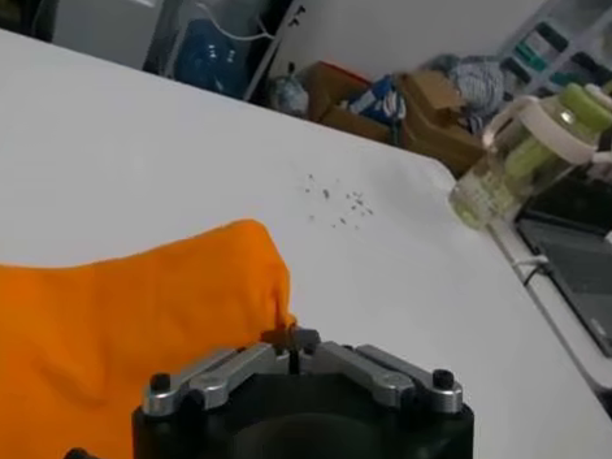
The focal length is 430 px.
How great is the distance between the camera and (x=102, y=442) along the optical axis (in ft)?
0.839

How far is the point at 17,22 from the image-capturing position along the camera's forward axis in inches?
55.97

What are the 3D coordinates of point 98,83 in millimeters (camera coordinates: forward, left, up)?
(447, 227, 159)

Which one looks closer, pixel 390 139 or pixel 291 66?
pixel 291 66

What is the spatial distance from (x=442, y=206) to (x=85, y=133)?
21.06 inches

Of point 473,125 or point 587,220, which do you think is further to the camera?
point 473,125

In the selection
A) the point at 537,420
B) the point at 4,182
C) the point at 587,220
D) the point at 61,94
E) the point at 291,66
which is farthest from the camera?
the point at 291,66

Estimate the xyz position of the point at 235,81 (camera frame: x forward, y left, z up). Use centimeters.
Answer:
(167.8, 28.1, 58.7)

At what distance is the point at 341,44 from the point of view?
6.818 ft

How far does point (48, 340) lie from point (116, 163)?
0.619ft

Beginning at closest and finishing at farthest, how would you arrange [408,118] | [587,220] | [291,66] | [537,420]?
[537,420] → [587,220] → [291,66] → [408,118]

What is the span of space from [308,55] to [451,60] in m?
0.792

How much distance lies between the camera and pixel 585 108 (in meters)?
0.582

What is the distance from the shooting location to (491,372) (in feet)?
1.653

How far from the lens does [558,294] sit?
0.713 meters

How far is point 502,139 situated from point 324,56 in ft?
5.344

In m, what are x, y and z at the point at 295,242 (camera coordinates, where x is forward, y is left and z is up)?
(0.461, 0.012, -0.014)

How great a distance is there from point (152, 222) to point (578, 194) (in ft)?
2.638

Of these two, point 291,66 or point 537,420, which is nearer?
point 537,420

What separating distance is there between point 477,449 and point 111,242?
0.385 meters

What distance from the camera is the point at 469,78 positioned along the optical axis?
7.424 ft

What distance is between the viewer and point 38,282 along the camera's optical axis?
27.4 centimetres

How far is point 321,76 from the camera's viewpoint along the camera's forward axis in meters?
2.100
